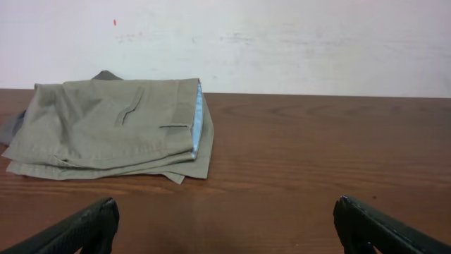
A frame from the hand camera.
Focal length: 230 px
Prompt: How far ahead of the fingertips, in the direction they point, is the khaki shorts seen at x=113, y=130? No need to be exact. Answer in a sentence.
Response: It's 230 mm.

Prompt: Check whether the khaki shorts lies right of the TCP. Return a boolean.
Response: false

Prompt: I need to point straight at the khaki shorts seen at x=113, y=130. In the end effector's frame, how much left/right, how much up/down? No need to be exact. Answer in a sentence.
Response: The gripper should go 168 mm to the left and 81 mm down.

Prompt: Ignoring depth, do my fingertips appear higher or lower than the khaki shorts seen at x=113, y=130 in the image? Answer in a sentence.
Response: In the image, the fingertips appear lower than the khaki shorts seen at x=113, y=130.

